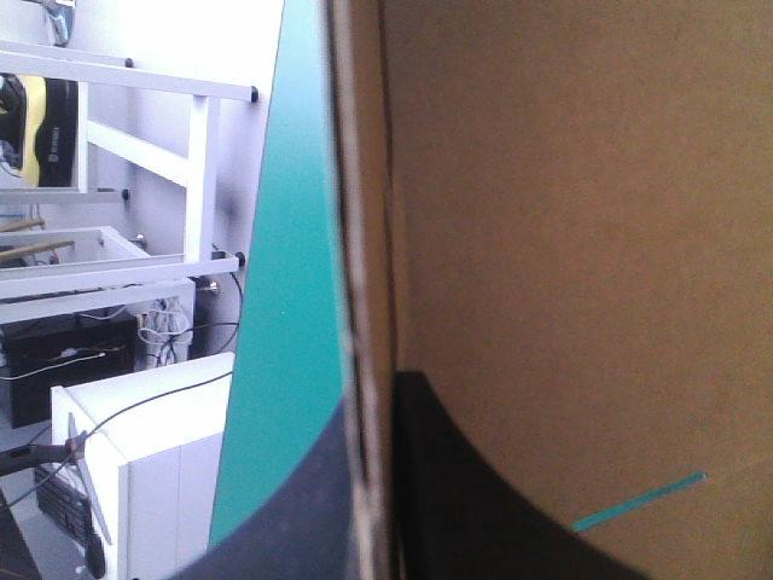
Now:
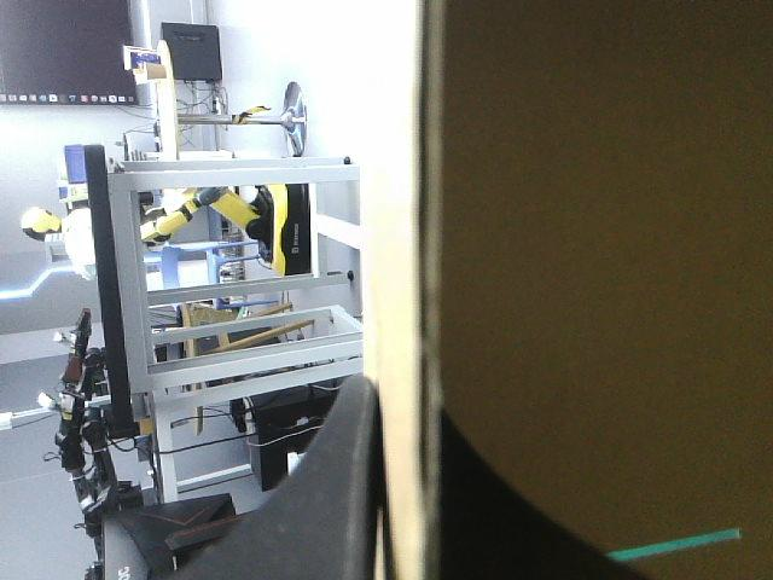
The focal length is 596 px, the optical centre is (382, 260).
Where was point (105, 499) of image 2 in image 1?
out of view
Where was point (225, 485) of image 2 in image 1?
out of view
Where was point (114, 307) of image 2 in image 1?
out of view
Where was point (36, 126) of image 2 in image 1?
out of view
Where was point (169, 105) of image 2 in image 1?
out of view
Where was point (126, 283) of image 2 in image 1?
out of view
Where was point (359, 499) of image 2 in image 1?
on the gripper
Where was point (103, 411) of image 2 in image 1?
out of view
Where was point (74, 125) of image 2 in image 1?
out of view
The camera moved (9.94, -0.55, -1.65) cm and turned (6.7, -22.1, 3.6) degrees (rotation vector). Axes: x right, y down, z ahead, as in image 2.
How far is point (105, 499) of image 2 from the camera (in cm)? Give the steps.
Match in image 1: out of view, so can't triangulate
Estimated depth ~ 192.9 cm
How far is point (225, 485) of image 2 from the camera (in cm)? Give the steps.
Match in image 1: out of view, so can't triangulate
Estimated depth ~ 238.8 cm
